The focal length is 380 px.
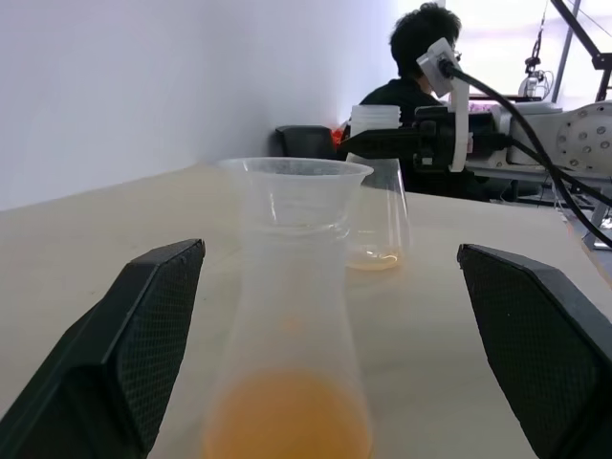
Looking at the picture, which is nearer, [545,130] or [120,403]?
[120,403]

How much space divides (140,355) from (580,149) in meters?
0.332

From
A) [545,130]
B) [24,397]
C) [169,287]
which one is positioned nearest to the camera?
[24,397]

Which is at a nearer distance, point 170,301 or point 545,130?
point 170,301

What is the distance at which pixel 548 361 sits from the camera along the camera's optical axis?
6.5 centimetres

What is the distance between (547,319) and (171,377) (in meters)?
0.072

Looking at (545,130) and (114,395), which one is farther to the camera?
(545,130)

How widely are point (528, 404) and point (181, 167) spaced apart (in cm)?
86.2

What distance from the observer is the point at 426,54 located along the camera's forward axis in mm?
286

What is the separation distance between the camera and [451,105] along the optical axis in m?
0.294

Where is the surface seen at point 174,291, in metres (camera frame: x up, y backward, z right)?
(-0.013, -0.078, -0.027)

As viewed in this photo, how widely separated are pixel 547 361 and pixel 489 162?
0.957ft

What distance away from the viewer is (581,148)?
11.06 inches

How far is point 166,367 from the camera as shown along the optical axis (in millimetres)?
73

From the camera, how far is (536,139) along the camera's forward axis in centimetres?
29.0

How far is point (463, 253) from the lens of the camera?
0.340 ft

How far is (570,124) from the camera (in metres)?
0.284

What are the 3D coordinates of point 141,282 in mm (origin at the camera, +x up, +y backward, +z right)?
(-9, -68, -30)

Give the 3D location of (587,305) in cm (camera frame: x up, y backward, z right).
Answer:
(-1.3, -6.5, 4.9)

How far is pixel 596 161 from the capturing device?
0.277 meters

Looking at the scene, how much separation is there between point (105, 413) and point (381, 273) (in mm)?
359

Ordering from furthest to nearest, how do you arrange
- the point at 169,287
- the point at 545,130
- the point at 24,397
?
1. the point at 545,130
2. the point at 169,287
3. the point at 24,397
